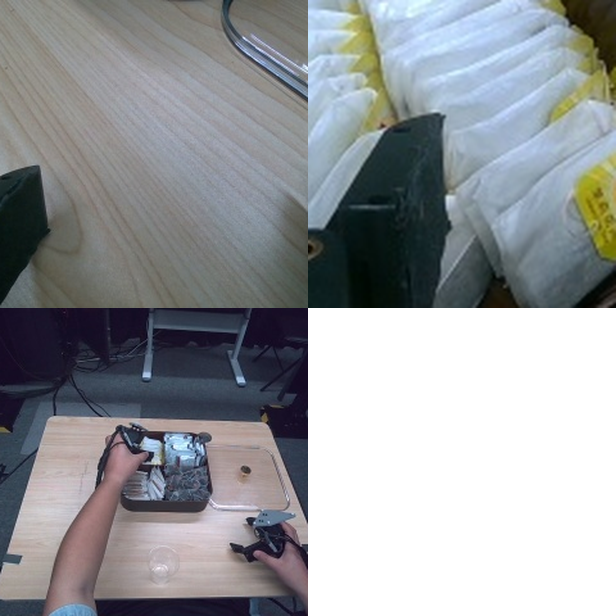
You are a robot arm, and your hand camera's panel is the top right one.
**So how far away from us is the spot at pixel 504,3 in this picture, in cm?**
16.5 centimeters.

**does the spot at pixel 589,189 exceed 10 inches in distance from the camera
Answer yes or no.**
no

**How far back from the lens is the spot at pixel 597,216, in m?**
That's 0.150 meters.

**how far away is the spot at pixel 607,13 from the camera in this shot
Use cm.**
16.4 centimeters from the camera.

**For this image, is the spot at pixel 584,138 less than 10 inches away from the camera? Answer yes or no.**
yes

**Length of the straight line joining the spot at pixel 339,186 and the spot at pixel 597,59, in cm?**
My estimate is 8.9 centimeters.

